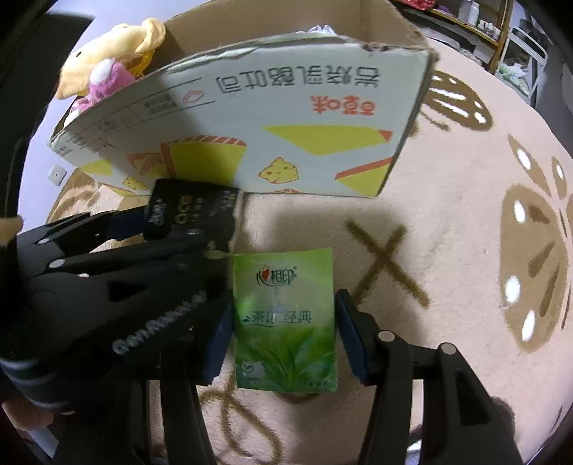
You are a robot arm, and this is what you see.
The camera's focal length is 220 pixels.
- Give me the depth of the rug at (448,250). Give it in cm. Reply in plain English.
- That's 12.1cm.
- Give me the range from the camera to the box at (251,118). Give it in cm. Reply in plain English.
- Maybe 8.1cm.
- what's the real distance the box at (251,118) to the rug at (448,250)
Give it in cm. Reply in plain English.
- Somewhere around 14.3cm.
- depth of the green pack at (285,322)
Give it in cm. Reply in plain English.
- 9.8cm or so.
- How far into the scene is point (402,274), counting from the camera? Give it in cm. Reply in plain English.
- About 12.4cm from the camera.
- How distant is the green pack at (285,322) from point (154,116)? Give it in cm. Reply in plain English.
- Around 11.4cm, point to point.
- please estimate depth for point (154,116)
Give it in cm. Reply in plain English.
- Somewhere near 7.6cm.
